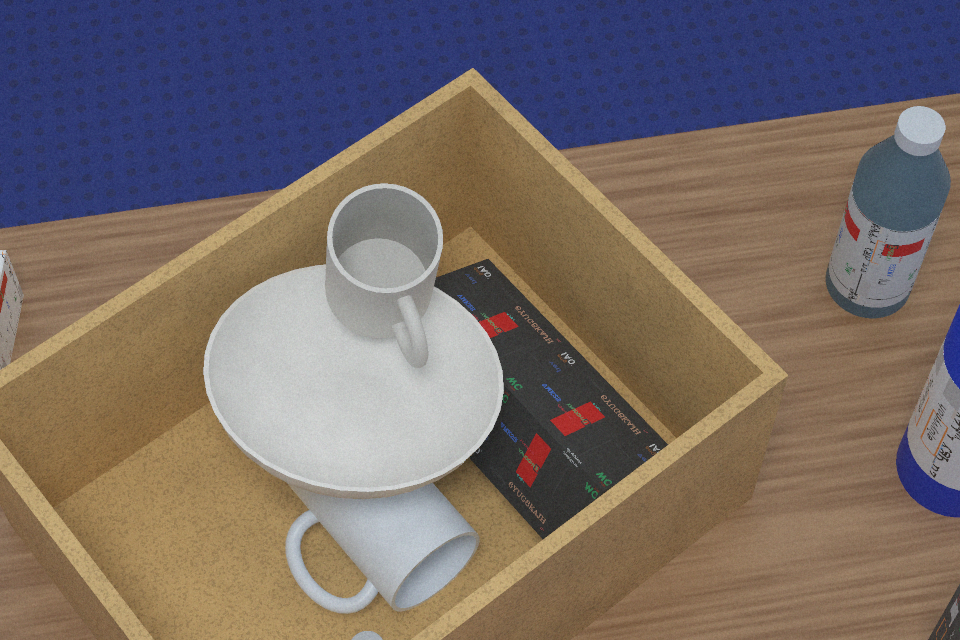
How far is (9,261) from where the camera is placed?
1314 mm

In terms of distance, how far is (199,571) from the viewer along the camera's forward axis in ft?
4.082

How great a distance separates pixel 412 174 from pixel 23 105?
45.34 inches

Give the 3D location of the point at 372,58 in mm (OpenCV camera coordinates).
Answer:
(-133, -323, 2333)

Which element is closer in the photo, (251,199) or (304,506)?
(304,506)

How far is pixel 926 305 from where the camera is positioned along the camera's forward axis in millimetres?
1356

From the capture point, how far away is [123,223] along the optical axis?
4.556 ft

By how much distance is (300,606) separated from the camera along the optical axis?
1.232 meters

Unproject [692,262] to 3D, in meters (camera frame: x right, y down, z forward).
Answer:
(0.155, -0.042, 1.374)

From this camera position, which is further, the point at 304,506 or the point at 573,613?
the point at 304,506

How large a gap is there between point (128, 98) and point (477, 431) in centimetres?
125.0

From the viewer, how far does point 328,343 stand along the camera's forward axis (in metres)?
1.238

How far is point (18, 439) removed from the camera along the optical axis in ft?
3.864

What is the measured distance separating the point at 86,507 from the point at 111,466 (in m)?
0.033

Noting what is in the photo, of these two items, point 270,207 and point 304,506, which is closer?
point 270,207

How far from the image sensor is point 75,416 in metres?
1.204

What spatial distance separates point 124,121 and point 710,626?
4.199 ft
